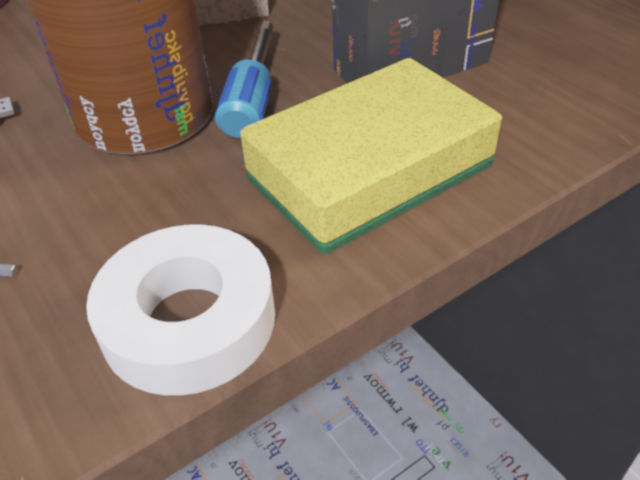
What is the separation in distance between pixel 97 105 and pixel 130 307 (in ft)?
0.39

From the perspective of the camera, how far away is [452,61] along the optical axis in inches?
14.53

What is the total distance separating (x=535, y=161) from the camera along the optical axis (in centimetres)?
31.9

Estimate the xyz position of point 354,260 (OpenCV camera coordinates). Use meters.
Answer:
(0.014, 0.009, 0.278)

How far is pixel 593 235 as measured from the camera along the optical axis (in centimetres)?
74.7

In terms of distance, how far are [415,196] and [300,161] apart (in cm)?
5.5

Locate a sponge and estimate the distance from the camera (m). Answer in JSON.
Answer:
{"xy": [368, 151], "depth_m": 0.282}

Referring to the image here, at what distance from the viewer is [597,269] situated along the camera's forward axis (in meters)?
0.77

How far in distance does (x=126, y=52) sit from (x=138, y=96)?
2.3 centimetres

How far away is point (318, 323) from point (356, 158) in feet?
0.24

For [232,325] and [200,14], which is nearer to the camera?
[232,325]

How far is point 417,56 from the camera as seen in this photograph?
35.5 centimetres

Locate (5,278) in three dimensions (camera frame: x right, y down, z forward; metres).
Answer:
(-0.132, 0.016, 0.278)

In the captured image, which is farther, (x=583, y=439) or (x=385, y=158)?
(x=583, y=439)

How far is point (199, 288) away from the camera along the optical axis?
0.27 metres

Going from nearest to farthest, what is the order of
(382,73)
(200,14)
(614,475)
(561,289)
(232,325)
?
1. (232,325)
2. (382,73)
3. (200,14)
4. (561,289)
5. (614,475)

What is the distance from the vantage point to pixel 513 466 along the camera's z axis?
1.03m

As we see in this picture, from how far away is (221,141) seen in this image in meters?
0.34
